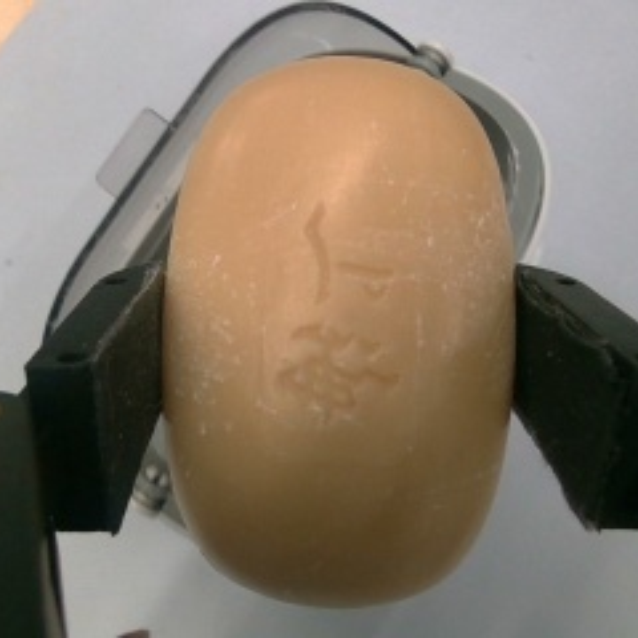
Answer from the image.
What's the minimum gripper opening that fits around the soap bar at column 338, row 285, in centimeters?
5.7 centimeters

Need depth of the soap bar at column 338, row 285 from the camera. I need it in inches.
3.3 inches

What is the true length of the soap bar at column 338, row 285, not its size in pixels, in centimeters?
9.1 centimeters

